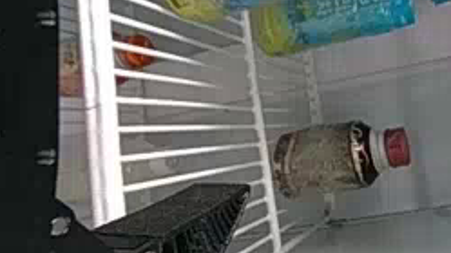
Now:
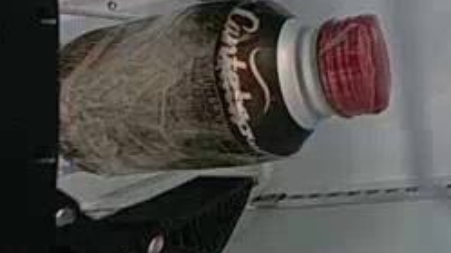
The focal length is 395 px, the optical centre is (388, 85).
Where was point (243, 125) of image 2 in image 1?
[359, 171]
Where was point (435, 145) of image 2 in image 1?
[431, 185]
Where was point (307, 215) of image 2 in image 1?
[362, 226]
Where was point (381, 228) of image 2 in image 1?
[405, 226]
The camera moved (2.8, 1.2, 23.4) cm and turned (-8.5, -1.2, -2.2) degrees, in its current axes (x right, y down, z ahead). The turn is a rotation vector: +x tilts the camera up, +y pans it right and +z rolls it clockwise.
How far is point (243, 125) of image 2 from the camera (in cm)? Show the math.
Match in image 1: (359, 171)
Lens distortion: small
Corrected for the turn = (359, 171) rotated by (8.5, 1.2, 2.2) degrees = (366, 110)
Disparity in x = 366 − 243 = 123 px
Pixels from centre = 366 − 388 = -22 px
Depth = (focal length × move right − pixels from centre × move ahead) ÷ disparity = (395 × 2.8 − (-22) × 23.4) ÷ 123 = (1106 − (-514.8)) ÷ 123 = 1620.8 ÷ 123 = 13.2 cm
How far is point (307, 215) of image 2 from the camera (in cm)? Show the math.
Match in image 1: (362, 226)
Lens distortion: small
Corrected for the turn = (362, 226) rotated by (8.5, 1.2, 2.2) degrees = (367, 162)
Disparity in x = 367 − 307 = 60 px
Pixels from centre = 367 − 388 = -21 px
Depth = (focal length × move right − pixels from centre × move ahead) ÷ disparity = (395 × 2.8 − (-21) × 23.4) ÷ 60 = (1106 − (-491.4)) ÷ 60 = 1597.4 ÷ 60 = 26.6 cm
